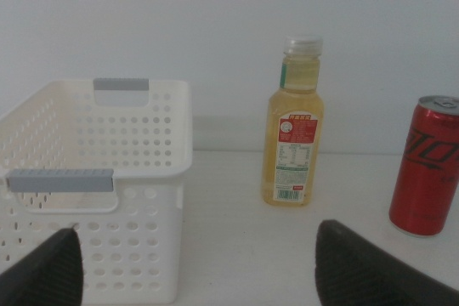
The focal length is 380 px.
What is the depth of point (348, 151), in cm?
65.7
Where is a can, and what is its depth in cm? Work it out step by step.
Pixel: (428, 166)
Edges: (414, 234), (447, 97)
Apparent size = √((447 - 414)² + (234 - 97)²) = 141 px
True size ≈ 15.3 cm
Depth = focal length × true size / apparent size = 380 × 15.3 / 141 = 41.2 cm
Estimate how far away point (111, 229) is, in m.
0.291
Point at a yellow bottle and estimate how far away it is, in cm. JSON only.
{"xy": [294, 127], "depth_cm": 44.0}
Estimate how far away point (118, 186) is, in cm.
26.5
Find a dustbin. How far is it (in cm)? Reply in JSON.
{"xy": [140, 212], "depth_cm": 28.3}
